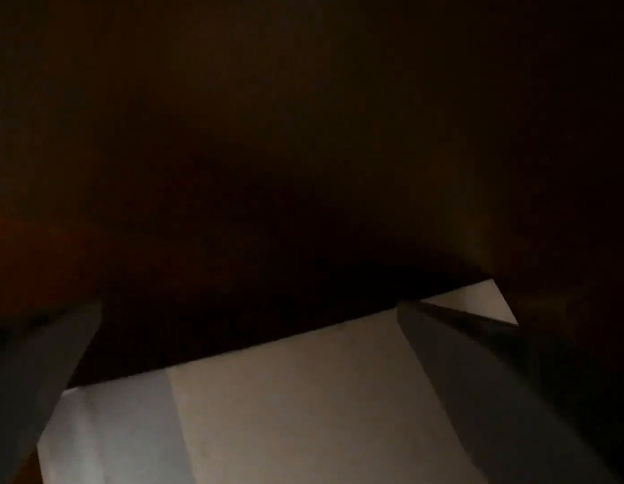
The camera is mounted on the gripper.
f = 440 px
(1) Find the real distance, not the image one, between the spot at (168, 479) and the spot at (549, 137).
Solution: That's roughly 15.0 cm.
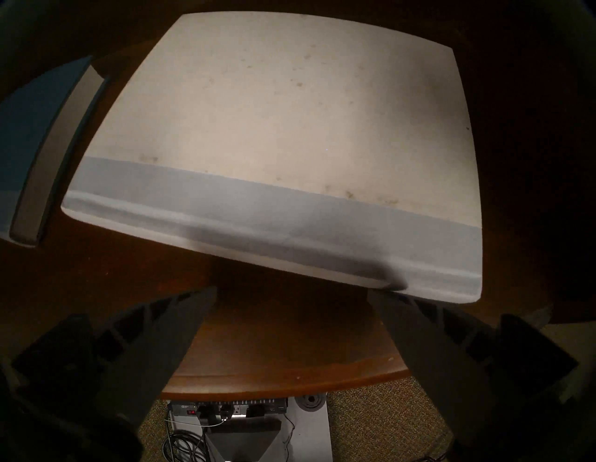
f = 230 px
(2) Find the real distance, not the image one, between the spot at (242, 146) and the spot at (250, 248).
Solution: That's roughly 5.1 cm.
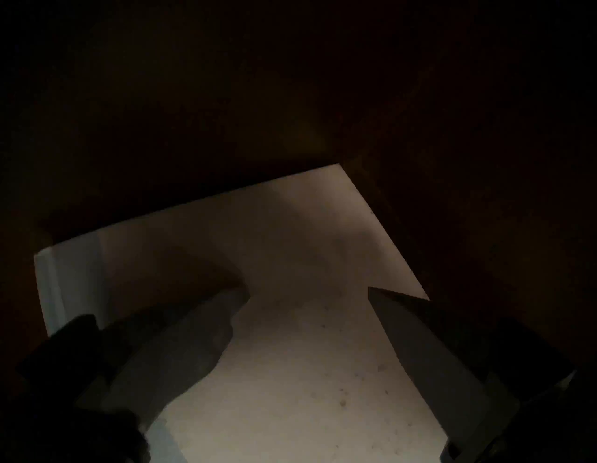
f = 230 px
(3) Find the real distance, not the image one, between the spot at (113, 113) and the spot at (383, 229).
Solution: That's roughly 15.9 cm.
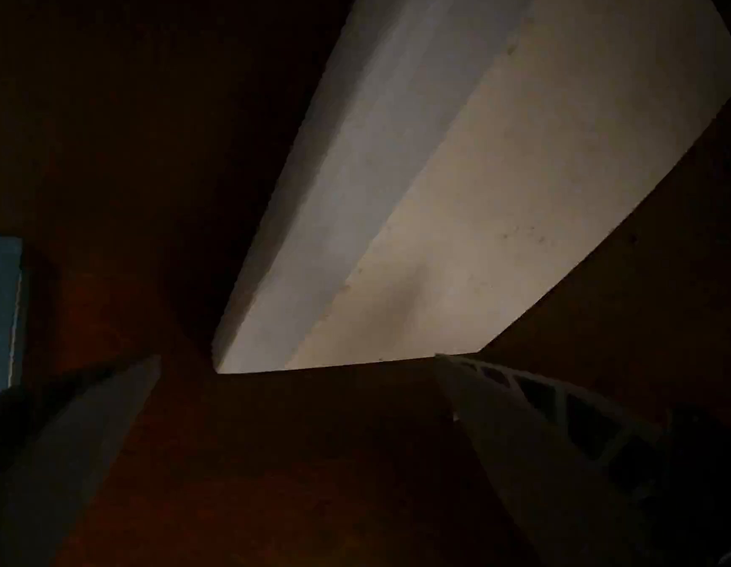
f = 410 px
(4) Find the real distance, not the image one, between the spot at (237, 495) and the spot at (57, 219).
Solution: That's roughly 14.7 cm.
